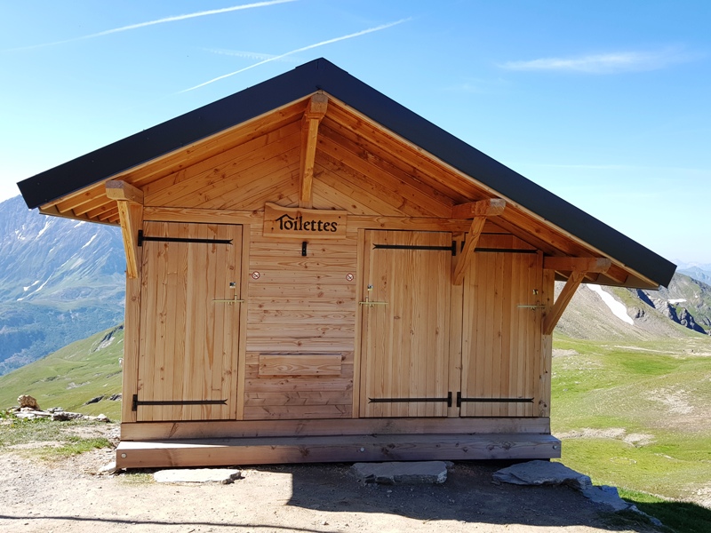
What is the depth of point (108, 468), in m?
6.902
